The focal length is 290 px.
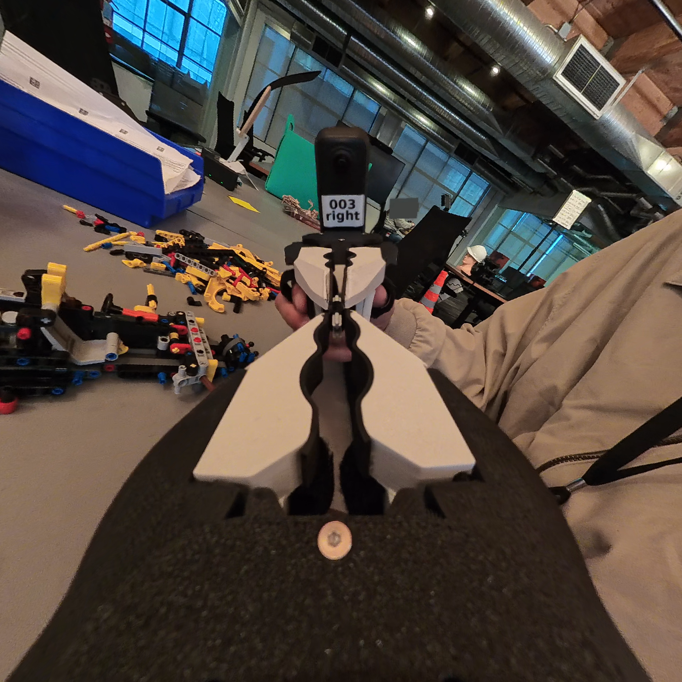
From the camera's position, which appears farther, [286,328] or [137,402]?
[286,328]

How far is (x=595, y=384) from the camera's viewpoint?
28.3 centimetres

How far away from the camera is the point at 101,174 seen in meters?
0.383

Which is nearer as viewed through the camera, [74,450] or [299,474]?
[299,474]

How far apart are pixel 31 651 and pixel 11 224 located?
42.0 centimetres

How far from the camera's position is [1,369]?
0.166 metres

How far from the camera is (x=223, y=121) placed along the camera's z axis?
255.8cm

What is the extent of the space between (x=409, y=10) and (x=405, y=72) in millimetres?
813

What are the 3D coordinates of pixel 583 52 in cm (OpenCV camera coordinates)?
(221.5, -263.7, 261.5)

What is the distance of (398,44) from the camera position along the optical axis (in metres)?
3.893

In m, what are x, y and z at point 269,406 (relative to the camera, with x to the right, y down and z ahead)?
(-0.020, 0.019, 0.081)

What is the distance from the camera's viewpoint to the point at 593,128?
305.0 cm

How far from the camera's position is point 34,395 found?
17.4 cm

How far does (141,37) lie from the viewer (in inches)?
177.54

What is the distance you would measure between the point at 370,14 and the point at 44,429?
558.7 centimetres

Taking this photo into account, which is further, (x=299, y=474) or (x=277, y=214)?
(x=277, y=214)

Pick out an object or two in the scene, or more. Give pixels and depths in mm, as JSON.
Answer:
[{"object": "blue bin", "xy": [74, 162], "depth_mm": 373}, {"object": "partly built black brick chassis", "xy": [92, 343], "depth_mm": 204}, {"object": "grey tabletop", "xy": [92, 461], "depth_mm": 163}]
